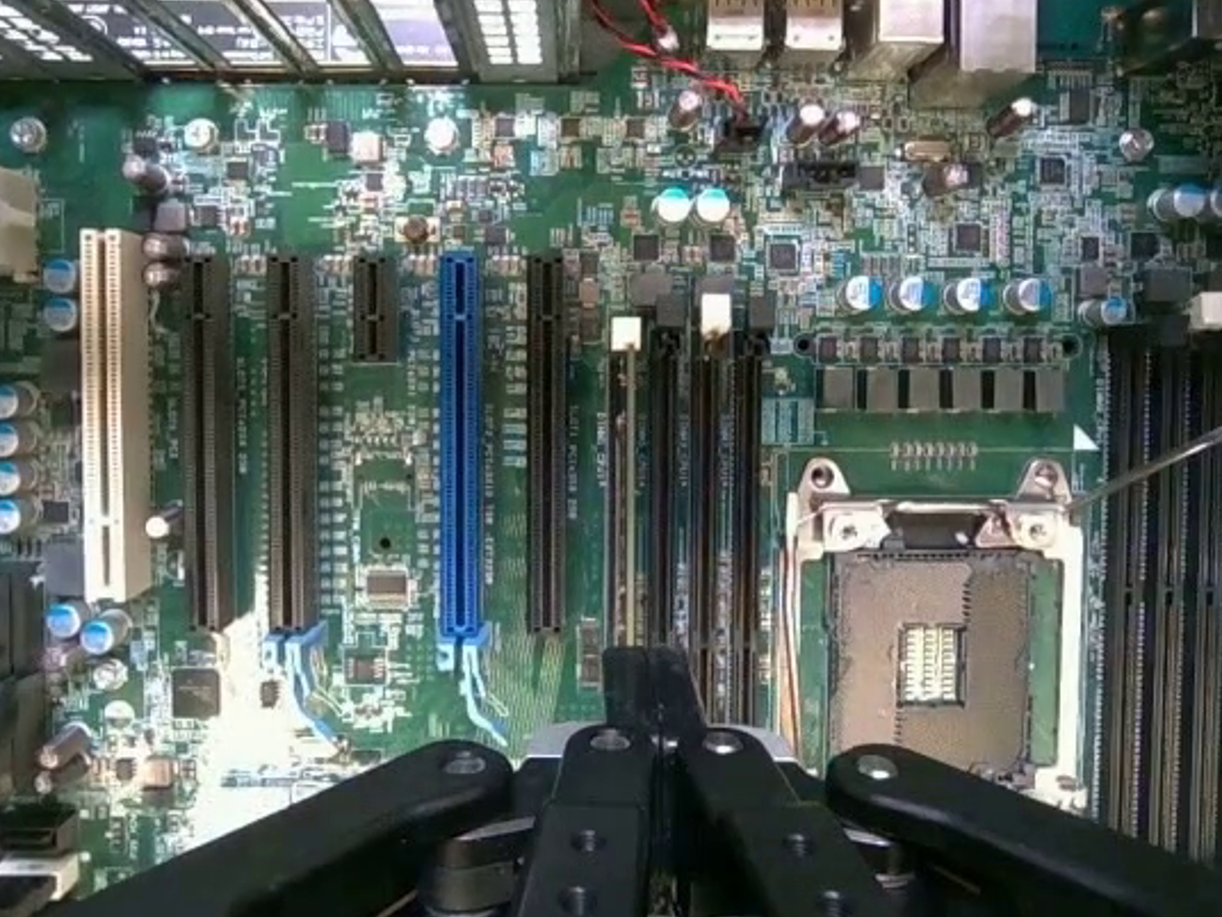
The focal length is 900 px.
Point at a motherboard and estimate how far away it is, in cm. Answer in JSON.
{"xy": [484, 384], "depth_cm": 22.0}
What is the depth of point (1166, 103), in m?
0.220
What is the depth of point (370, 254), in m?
0.214
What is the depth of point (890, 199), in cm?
22.0
